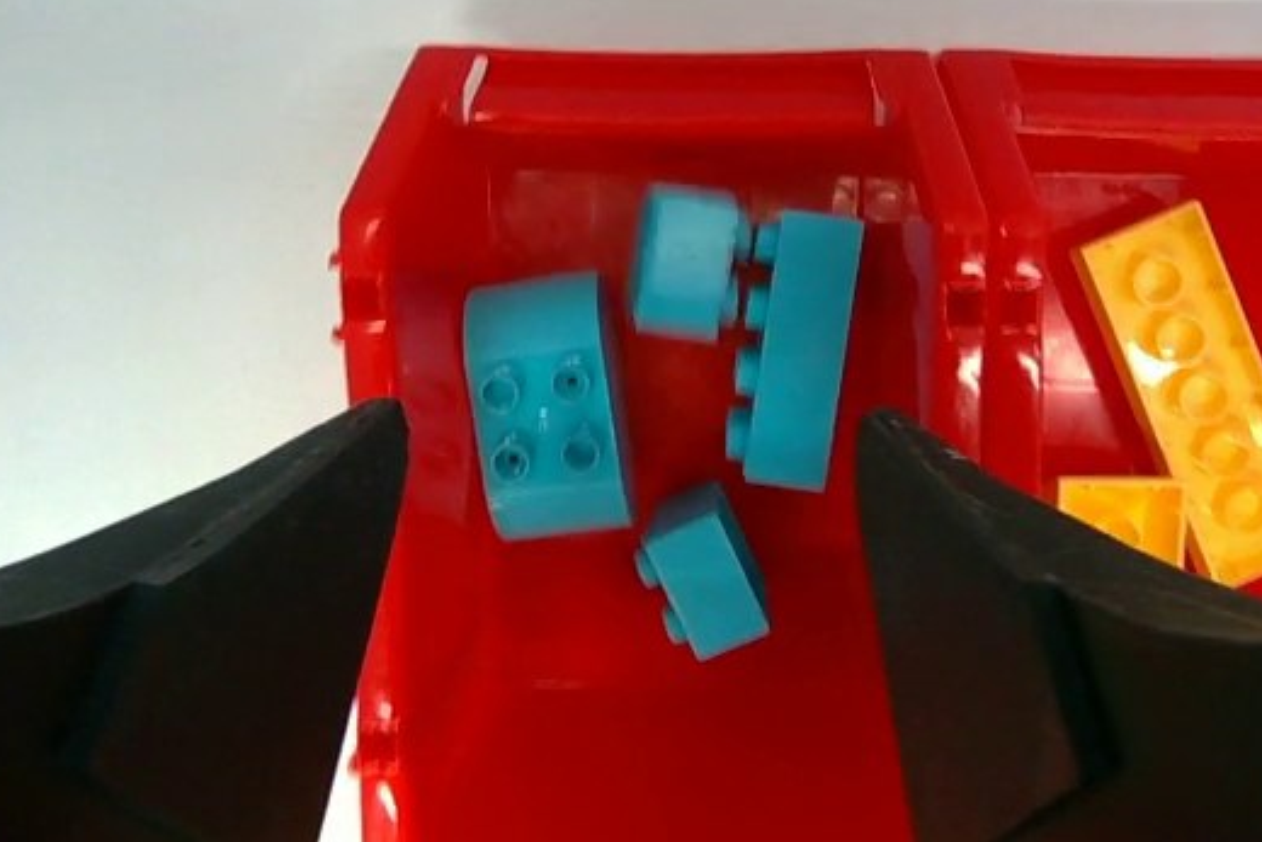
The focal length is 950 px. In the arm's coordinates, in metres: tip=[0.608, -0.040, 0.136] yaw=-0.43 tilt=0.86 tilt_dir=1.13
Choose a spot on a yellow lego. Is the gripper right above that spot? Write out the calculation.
Yellow lego: at (1156, 277)
Spot straight below the gripper: (629, 381)
Error right in the image ≈ 0.128 m
Error up in the image ≈ 0.026 m
Image right, in the arm's axes = (cos(yaw), sin(yaw)) = (cos(-0.43), sin(-0.43)) = (0.909, -0.417)
Image up, in the arm's axes = (-sin(yaw), cos(yaw)) = (0.417, 0.909)
Move = error right * image right + error up * image up = 0.128 * (0.909, -0.417) + 0.026 * (0.417, 0.909) = (0.127, -0.030) m
New position = tip + move = (0.608, -0.040) + (0.127, -0.030) = (0.735, -0.070) m
Length of the move = sqrt(0.127^2 + (-0.030)^2) = 0.130 m
Lined up (within 0.02 m)? 0.130 >= 0.02, so no
